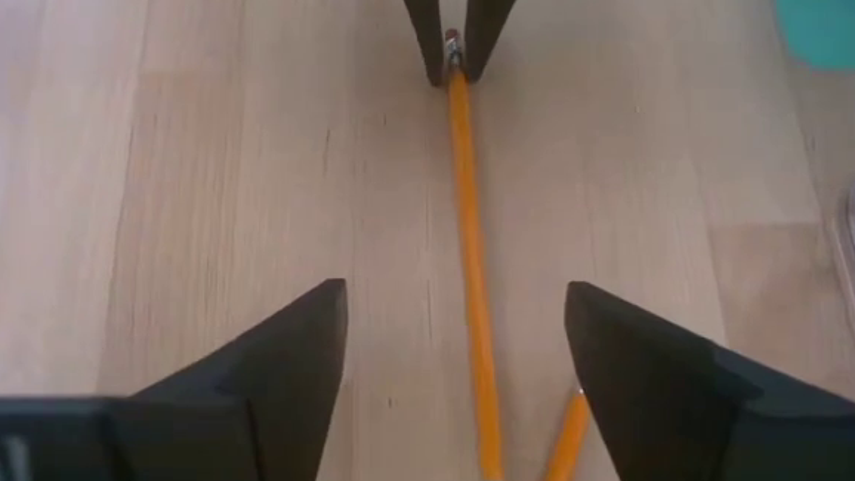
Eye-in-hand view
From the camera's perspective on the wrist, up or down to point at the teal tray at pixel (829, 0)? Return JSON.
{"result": "up"}
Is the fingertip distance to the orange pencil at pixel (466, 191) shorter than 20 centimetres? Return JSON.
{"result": true}
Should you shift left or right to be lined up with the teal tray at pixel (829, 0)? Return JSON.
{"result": "right"}
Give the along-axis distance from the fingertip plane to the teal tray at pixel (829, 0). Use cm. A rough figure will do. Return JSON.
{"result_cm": 12}
